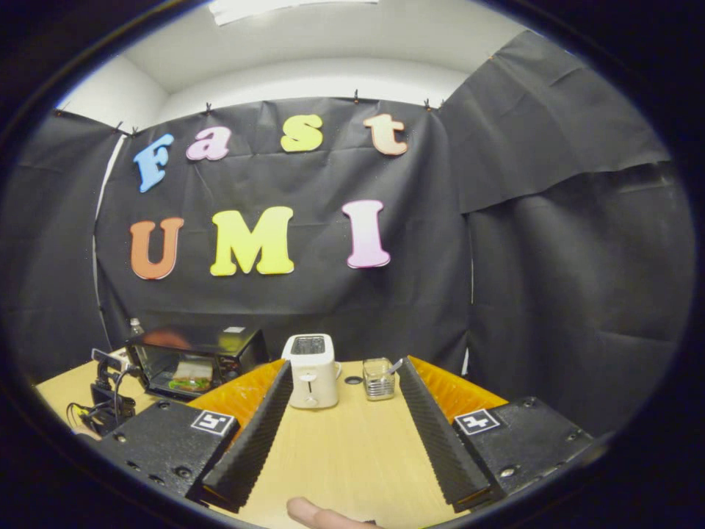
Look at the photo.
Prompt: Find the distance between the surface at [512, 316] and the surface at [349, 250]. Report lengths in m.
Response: My estimate is 0.682m.

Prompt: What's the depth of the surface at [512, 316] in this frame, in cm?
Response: That's 67.7cm.

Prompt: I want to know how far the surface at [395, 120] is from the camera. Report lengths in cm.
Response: Maybe 96.6cm.

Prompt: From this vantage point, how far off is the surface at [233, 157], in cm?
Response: Close to 86.2cm.

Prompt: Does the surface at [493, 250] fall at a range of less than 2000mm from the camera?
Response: Yes.

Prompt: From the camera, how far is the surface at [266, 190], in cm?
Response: 88.7cm.

